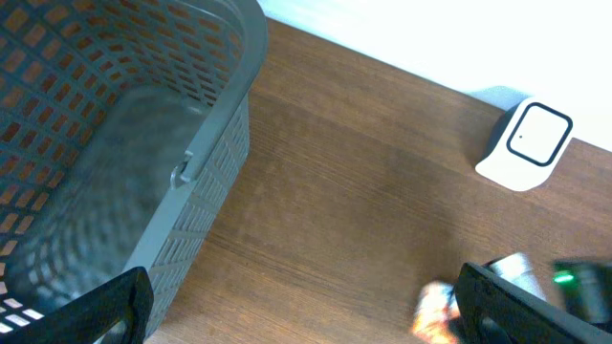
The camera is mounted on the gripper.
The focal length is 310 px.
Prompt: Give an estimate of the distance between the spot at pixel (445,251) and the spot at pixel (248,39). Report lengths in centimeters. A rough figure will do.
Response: 44

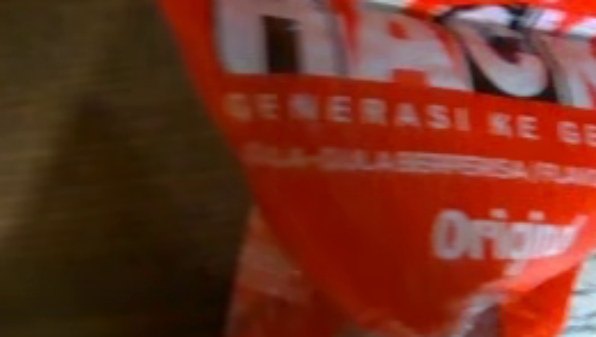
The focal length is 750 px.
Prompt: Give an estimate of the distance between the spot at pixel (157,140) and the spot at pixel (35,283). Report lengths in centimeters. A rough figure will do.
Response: 4

